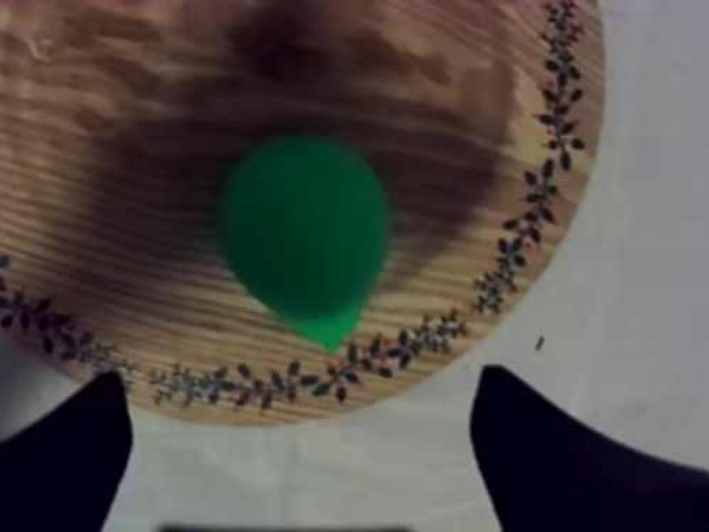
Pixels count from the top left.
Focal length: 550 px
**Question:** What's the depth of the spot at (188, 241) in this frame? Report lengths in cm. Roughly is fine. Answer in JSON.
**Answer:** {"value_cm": 22}

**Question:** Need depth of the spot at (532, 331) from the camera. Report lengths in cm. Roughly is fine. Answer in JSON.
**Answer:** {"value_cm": 27}

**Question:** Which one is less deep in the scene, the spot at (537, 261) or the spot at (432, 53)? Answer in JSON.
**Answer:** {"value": "spot at (432, 53)"}

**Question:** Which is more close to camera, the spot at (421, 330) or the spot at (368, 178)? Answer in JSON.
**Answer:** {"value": "spot at (368, 178)"}

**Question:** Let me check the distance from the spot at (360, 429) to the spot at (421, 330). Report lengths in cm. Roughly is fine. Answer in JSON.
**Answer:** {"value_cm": 7}

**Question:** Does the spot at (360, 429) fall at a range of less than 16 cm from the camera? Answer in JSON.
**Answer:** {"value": false}

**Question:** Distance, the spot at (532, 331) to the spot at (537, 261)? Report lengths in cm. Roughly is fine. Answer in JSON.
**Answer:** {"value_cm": 5}

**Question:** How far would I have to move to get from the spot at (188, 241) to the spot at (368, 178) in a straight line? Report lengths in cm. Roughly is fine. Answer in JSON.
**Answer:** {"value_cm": 8}

